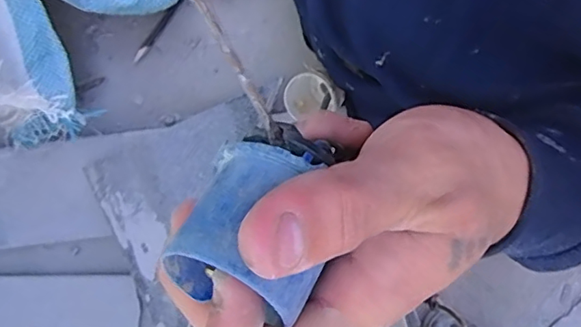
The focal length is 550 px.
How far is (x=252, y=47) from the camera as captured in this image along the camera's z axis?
553 millimetres

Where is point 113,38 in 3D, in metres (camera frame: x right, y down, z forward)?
(-0.175, -0.124, 0.553)

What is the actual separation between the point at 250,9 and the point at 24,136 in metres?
0.245

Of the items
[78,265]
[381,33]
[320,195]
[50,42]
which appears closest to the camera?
[320,195]

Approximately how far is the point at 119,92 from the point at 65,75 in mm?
66

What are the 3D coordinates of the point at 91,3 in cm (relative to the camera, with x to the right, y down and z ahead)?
(-17.8, -14.3, 50.0)

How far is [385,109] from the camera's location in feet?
1.458

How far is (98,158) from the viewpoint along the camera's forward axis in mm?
510

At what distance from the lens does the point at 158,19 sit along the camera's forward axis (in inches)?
21.91

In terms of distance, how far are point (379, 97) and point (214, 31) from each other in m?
0.205

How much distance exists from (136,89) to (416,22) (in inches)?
12.71

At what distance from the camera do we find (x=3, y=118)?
0.486m

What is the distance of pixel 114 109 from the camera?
0.541 m

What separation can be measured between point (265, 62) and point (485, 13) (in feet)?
0.996

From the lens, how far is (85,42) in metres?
0.553

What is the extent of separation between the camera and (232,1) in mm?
560

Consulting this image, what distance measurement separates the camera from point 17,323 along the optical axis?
51.9 centimetres

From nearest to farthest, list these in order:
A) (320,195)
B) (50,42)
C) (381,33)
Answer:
1. (320,195)
2. (381,33)
3. (50,42)

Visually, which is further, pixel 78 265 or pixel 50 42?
pixel 78 265

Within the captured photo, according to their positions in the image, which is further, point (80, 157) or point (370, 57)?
point (80, 157)

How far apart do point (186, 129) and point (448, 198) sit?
14.85 inches

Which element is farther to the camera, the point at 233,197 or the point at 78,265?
the point at 78,265

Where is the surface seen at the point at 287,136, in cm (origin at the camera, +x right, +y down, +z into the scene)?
(-0.1, -0.8, 16.6)
